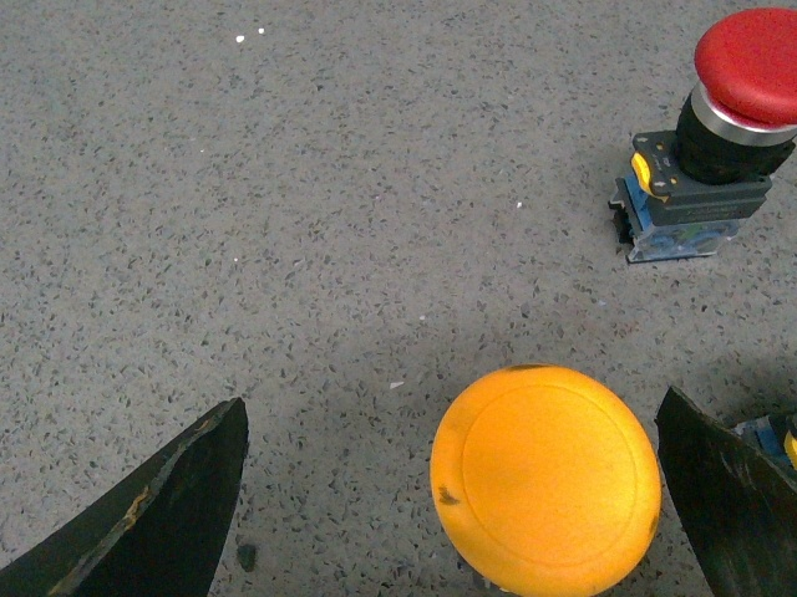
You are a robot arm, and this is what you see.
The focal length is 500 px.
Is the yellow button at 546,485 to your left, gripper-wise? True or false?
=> False.
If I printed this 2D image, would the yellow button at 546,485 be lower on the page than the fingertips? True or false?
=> True.
